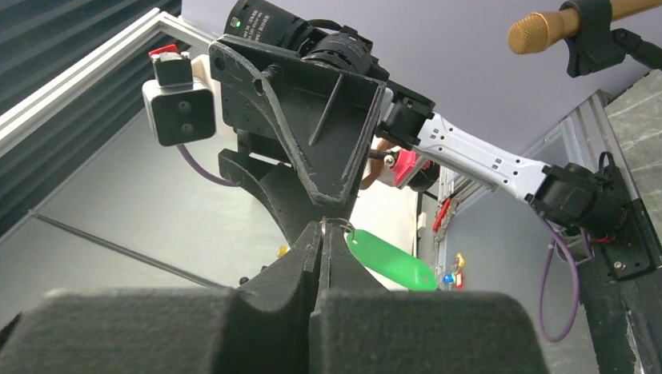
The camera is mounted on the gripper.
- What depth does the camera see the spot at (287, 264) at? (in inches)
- Close to 3.7 inches.
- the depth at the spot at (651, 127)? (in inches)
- Looks like 21.3 inches.
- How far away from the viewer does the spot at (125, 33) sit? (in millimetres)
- Its depth is about 766 millimetres.
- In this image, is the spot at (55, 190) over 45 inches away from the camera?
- yes
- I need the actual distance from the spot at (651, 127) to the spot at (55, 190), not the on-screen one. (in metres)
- Roughly 3.368 metres.
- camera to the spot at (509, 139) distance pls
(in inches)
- Estimated at 32.3 inches.
